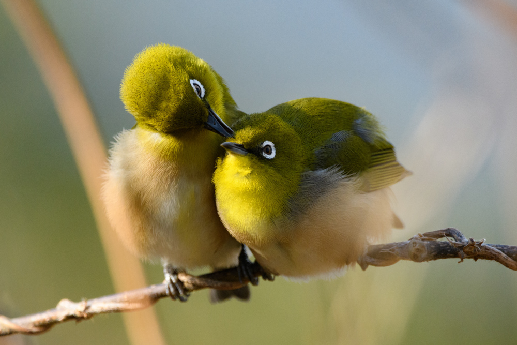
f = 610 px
What's the range from the camera to the spot at 310,164? Roughly 19.7 centimetres.
What's the range from the camera to the bird with bowed head at 173,166? Roughly 19.7 centimetres.
What's the range from the camera to the spot at 397,253? Roughly 16.5 centimetres.
What's the range from the camera to the spot at 313,144? Roughly 20.4 centimetres.
